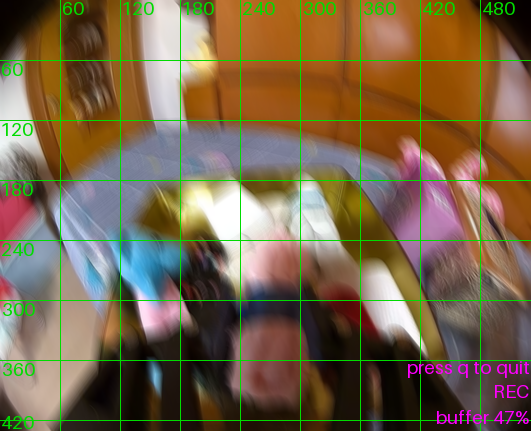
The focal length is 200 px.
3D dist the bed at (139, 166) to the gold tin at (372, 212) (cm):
51.3
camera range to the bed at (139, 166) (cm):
43.2
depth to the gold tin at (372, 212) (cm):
21.4
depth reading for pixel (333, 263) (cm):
20.3
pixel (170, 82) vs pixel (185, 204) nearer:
pixel (185, 204)
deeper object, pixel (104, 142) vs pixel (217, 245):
pixel (104, 142)
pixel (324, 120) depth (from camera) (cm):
46.3
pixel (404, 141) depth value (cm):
38.0
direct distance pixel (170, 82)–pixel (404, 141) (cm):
162.1
